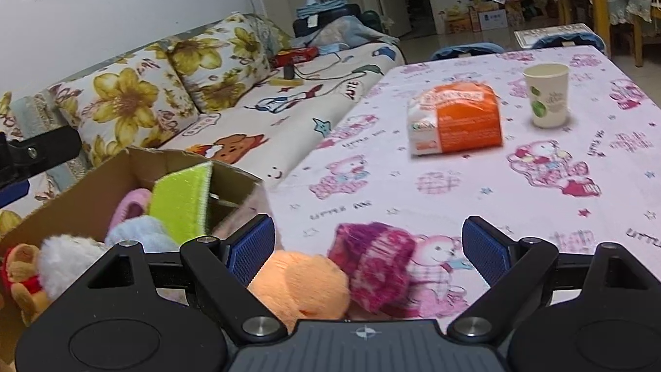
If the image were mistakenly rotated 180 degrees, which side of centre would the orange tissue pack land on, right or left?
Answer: left
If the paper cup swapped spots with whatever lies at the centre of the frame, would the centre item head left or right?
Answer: right
